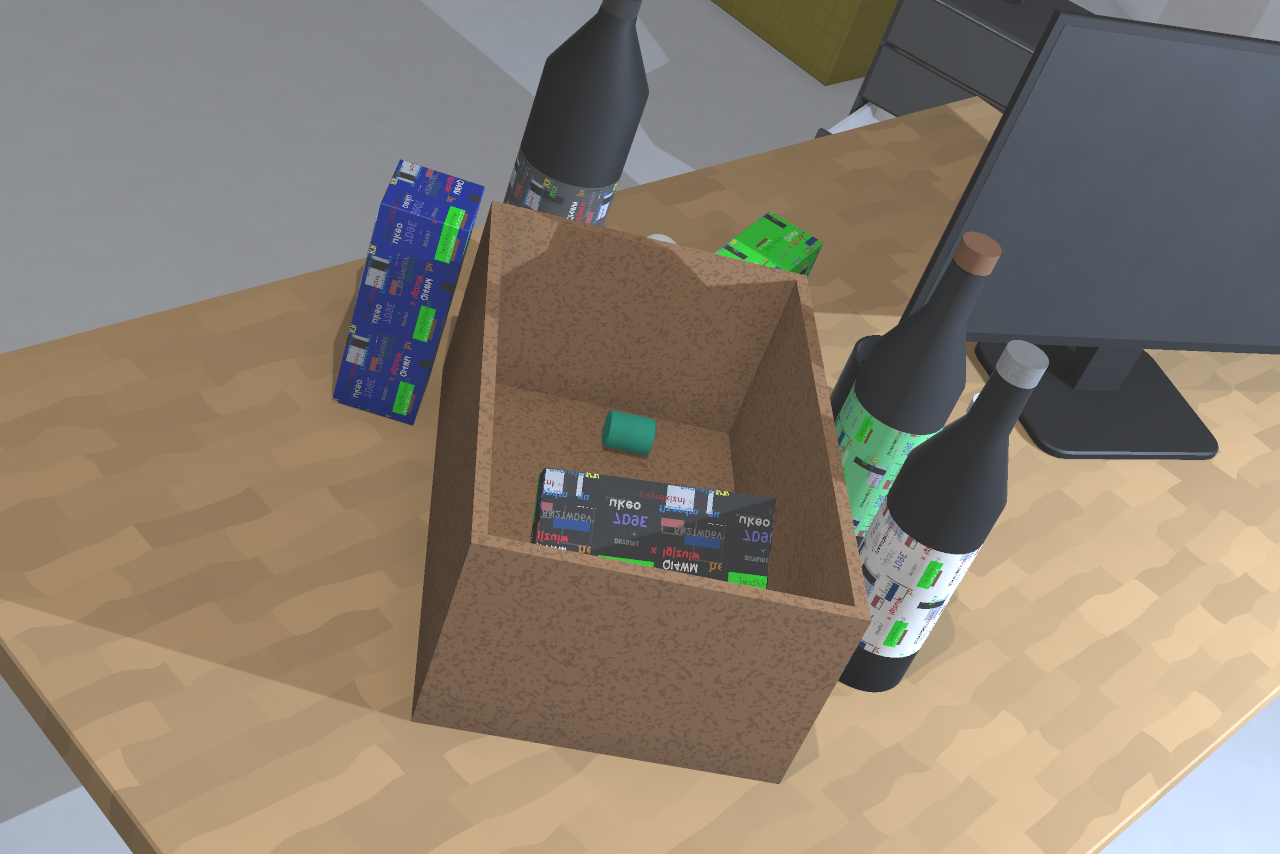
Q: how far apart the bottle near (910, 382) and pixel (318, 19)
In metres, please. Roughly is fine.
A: Roughly 2.3 meters.
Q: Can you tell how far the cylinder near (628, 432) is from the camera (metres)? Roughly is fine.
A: Roughly 1.4 meters.
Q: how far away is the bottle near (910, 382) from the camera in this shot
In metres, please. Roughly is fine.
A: Roughly 1.3 meters.
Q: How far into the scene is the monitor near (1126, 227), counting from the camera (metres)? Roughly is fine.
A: Roughly 1.5 meters.
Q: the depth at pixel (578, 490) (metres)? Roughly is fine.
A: Roughly 1.1 meters.
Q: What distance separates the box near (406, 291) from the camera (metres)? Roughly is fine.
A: Roughly 1.3 meters.
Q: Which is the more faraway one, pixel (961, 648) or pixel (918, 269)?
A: Pixel (918, 269).
